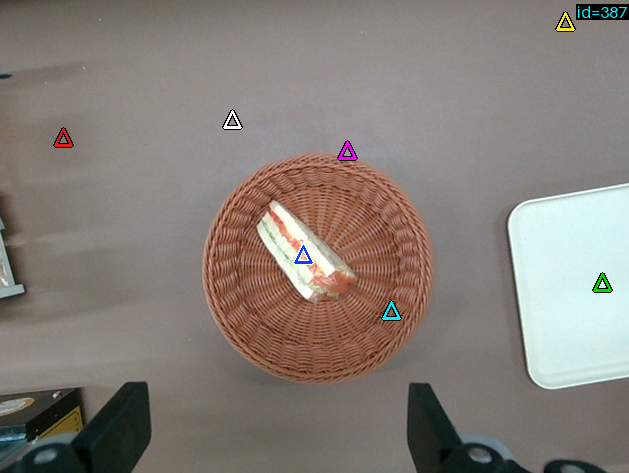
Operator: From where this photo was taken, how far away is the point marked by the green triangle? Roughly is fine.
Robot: Close to 60 cm.
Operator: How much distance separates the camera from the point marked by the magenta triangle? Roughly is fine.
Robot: Depth: 61 cm.
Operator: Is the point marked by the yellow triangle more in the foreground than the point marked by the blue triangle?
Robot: No.
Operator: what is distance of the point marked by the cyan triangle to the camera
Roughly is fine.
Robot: The point marked by the cyan triangle sits about 59 cm away.
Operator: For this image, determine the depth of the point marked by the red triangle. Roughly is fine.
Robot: Around 62 cm.
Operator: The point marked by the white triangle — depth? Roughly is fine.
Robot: Roughly 61 cm.
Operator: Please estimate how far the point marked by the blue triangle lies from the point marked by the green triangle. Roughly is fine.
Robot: Roughly 42 cm.
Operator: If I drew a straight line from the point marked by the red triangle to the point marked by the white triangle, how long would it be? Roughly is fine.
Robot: It comes to 24 cm.
